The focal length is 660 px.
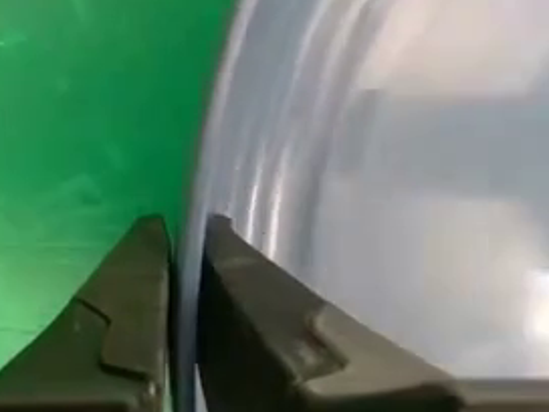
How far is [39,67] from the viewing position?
0.137m

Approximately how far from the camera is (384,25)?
0.458 feet

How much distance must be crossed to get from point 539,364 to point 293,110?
8.4 cm

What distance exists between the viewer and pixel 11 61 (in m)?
0.135

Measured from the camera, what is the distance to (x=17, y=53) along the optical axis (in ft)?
0.444

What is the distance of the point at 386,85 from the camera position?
0.472ft

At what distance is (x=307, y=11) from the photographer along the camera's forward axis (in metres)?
0.128

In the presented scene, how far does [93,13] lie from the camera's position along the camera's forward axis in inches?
5.47

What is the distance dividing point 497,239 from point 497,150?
0.020m

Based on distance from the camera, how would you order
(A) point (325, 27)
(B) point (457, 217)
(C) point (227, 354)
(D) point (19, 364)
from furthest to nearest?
(B) point (457, 217), (A) point (325, 27), (C) point (227, 354), (D) point (19, 364)

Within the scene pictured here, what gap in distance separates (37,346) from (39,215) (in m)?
0.087

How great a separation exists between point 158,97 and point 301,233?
0.044 meters

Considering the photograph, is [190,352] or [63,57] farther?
[63,57]

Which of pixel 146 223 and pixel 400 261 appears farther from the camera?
pixel 400 261

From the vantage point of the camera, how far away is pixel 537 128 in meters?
0.159

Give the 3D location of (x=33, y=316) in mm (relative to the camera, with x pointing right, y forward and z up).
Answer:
(-56, 148, -26)

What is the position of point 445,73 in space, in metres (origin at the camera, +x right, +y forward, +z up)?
(0.035, 0.148, 0.028)

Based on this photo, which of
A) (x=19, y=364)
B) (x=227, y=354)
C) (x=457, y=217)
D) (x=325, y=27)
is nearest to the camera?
(x=19, y=364)

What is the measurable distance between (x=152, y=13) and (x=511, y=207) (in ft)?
0.297

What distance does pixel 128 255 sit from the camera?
0.087 m

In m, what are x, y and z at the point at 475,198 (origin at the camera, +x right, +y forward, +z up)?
(0.042, 0.157, 0.002)

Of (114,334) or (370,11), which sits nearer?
(114,334)

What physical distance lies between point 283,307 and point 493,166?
3.72 inches
